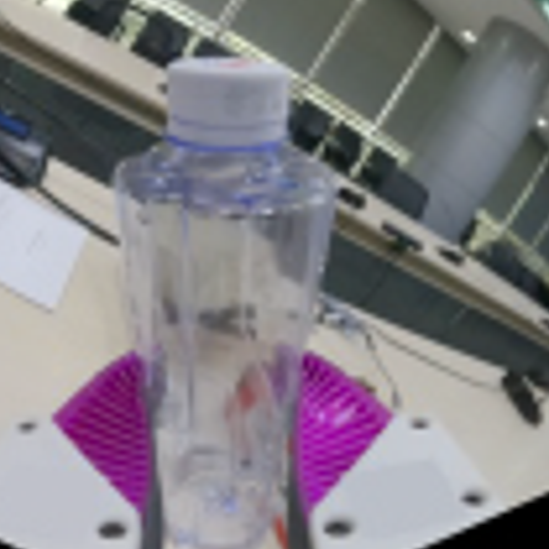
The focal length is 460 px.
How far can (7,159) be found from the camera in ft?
1.915

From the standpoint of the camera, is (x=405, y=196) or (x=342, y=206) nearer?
(x=342, y=206)

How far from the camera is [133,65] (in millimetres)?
2045

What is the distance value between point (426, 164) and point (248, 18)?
2684 millimetres

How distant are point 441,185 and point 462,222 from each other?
1.608ft

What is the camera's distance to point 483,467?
2.511 feet

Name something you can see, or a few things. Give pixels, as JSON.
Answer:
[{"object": "clear water bottle", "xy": [216, 284]}]

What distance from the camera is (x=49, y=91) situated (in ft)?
6.075

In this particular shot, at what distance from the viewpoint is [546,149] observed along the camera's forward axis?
7.229m

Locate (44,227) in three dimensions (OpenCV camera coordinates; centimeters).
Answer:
(-31.5, -5.5, 57.3)

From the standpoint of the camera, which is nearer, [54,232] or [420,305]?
[54,232]

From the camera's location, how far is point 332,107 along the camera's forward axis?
5.822 m

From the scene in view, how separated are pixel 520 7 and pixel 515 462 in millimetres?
4313

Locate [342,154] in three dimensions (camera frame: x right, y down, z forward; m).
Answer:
(0.939, -1.587, 5.978)

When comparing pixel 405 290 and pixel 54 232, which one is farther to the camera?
pixel 405 290

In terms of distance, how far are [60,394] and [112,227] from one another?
1.202ft

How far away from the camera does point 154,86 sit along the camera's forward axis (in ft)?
6.214

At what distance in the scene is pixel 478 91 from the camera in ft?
13.786
